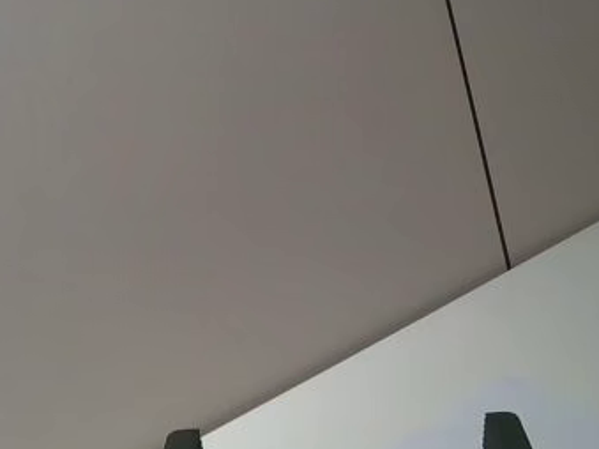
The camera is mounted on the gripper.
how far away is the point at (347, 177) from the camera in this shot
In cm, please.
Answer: Maybe 52.2 cm.
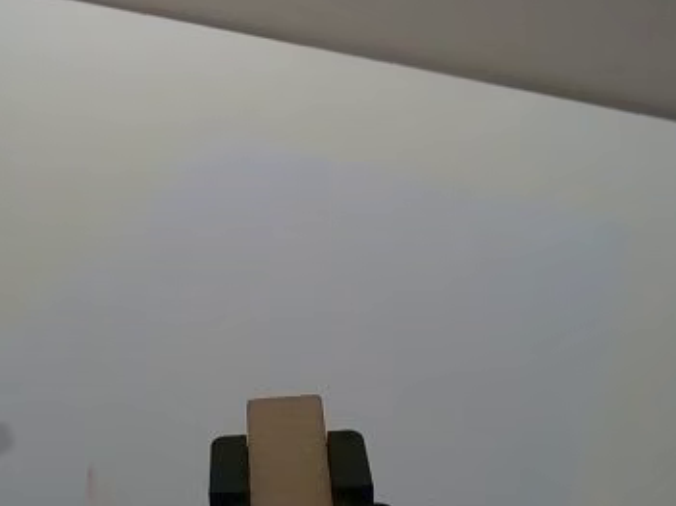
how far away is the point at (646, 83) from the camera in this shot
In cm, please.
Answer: Maybe 42.0 cm.
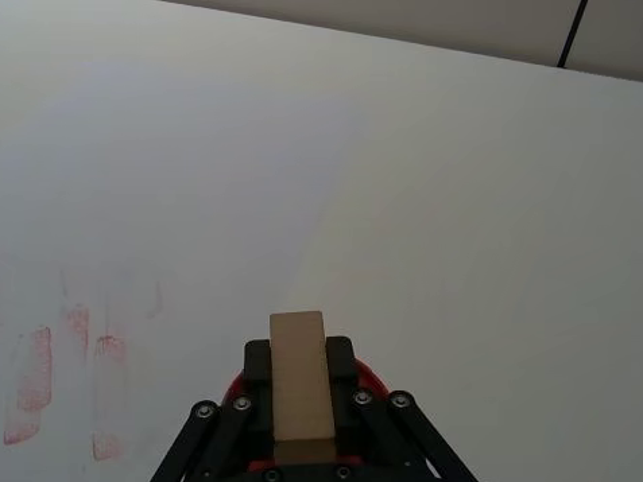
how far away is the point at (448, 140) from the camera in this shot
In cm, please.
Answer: Maybe 33.5 cm.
